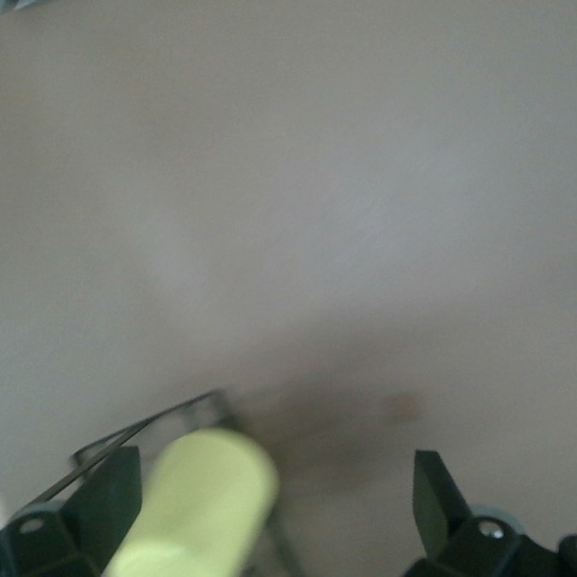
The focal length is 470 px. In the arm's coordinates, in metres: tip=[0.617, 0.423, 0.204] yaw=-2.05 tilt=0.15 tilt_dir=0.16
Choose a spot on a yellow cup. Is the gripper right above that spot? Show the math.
Yellow cup: pixel (201, 505)
Where the gripper would land: (320, 366)
Offset right in the image ~ -0.051 m
Offset up in the image ~ -0.047 m
Image right, in the arm's axes = (cos(yaw), sin(yaw)) = (cos(-2.05), sin(-2.05)) = (-0.461, -0.887)
Image up, in the arm's axes = (-sin(yaw), cos(yaw)) = (0.887, -0.461)
Move = offset right * image right + offset up * image up = -0.051 * (-0.461, -0.887) + (-0.047) * (0.887, -0.461) = (-0.018, 0.067) m
Target = tip + move = (0.617, 0.423) + (-0.018, 0.067) = (0.599, 0.490) m
Length of the move = sqrt((-0.018)**2 + 0.067**2) = 0.069 m
Lined up (within 0.02 m)? 0.069 >= 0.02, so no
